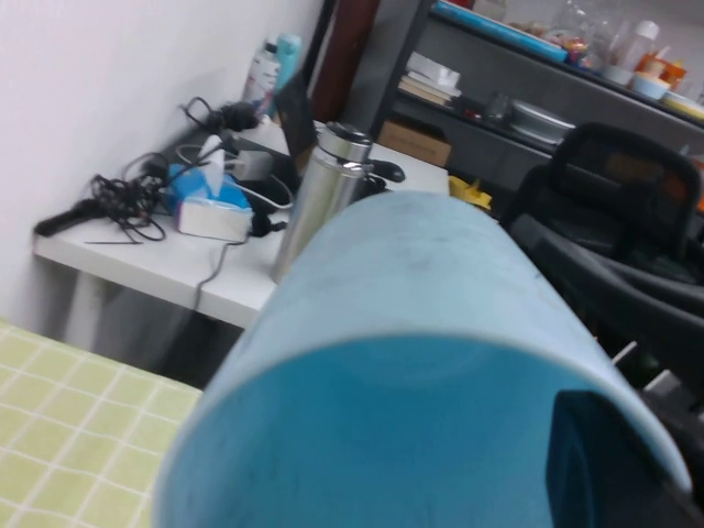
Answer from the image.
Looking through the camera, point [603, 477] is about 0.086 metres away.
The distance from the camera to point [595, 414] comes out to 0.101 metres.
Point [663, 413] is farther from the camera than point [661, 498] by 0.024 metres.
